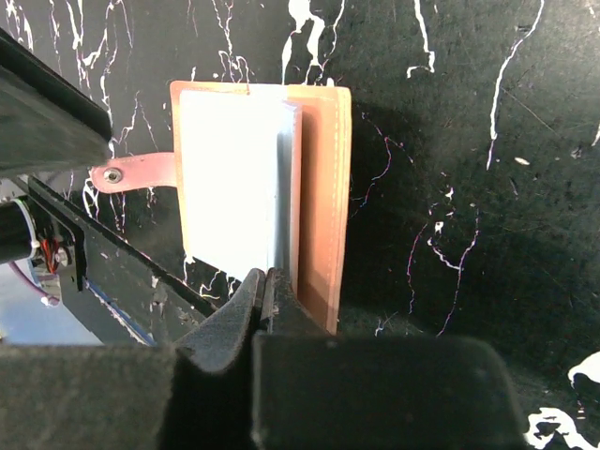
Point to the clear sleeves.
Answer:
[231, 178]

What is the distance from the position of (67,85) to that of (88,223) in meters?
0.227

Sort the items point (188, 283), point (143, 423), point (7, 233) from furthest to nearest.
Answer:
1. point (7, 233)
2. point (188, 283)
3. point (143, 423)

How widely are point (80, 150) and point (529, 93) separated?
164 millimetres

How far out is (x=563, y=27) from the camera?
11.9 centimetres

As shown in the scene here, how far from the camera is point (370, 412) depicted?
3.0 cm

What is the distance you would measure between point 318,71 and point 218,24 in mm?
67

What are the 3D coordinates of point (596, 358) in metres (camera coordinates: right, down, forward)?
(0.096, 0.043, 0.133)

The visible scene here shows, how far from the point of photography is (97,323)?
1.274ft

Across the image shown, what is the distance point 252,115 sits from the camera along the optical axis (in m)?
0.180

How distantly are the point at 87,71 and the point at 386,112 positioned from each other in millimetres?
242

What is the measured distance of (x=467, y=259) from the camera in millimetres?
152

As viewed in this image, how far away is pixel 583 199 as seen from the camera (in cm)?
12.5

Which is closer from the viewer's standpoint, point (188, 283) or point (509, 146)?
point (509, 146)

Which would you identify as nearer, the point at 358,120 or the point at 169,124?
the point at 358,120

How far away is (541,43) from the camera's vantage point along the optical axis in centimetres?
12.3

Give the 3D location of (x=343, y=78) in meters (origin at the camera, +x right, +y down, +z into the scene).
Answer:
(0.018, -0.060, 0.166)

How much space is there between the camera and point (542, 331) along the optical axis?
141 millimetres
